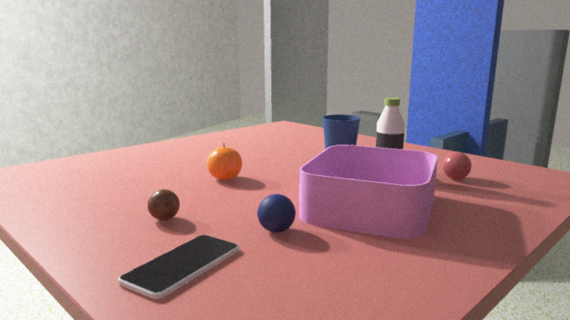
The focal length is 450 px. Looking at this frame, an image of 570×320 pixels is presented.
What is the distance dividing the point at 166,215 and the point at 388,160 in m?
0.411

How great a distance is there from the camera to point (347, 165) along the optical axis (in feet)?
2.863

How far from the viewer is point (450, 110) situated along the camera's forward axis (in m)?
2.009

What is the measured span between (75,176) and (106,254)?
1.335 ft

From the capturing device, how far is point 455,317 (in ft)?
1.500

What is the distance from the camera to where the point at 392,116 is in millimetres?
875

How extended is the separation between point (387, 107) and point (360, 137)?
0.430m

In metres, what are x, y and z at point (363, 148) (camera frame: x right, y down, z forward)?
(0.151, -0.023, 0.853)

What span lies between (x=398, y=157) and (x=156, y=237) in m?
0.450

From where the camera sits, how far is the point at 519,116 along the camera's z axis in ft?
8.027

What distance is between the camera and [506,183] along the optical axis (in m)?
0.890

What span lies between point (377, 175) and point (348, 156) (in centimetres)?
6.5

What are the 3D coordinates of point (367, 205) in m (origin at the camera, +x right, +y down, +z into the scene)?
(0.120, 0.066, 0.650)

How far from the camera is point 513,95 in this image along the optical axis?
245.0cm

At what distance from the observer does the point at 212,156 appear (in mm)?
892

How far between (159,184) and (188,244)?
1.021ft

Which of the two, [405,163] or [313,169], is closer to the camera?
[313,169]

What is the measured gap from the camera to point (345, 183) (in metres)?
0.655

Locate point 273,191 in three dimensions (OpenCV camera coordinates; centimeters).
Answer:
(-2.2, 6.0, 84.5)
